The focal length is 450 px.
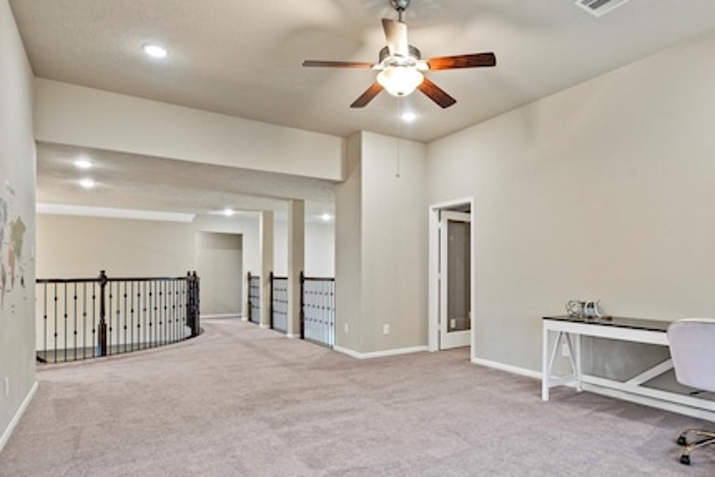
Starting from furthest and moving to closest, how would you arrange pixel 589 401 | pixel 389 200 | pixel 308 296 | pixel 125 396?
pixel 308 296 > pixel 389 200 > pixel 125 396 > pixel 589 401

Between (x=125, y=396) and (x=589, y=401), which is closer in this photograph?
(x=589, y=401)

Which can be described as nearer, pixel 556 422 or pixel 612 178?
pixel 556 422

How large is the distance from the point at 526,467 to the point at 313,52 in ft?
11.9

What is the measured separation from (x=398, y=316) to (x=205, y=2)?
427 centimetres

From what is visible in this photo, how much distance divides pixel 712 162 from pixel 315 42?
11.0 ft

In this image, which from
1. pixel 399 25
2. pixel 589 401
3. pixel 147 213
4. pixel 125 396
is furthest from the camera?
pixel 147 213

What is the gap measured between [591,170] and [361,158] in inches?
117

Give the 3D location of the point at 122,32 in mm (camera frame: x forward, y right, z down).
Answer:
(4009, -1822, -1616)

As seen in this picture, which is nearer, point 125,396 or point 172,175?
point 125,396

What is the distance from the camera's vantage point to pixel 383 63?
3.20 m

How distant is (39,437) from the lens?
136 inches

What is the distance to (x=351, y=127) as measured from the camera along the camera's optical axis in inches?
240

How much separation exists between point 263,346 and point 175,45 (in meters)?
4.63

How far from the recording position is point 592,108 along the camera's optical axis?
14.1 feet

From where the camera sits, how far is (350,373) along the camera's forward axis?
17.0ft

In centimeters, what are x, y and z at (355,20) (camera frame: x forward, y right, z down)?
(357, 1, -163)

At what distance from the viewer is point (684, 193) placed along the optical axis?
3483 millimetres

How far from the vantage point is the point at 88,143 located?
5.18 metres

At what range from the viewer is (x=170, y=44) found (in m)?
4.15

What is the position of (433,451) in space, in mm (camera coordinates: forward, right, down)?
(2839, 509, 1408)

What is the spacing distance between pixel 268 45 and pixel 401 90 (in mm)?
1404

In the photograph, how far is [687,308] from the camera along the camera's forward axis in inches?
133
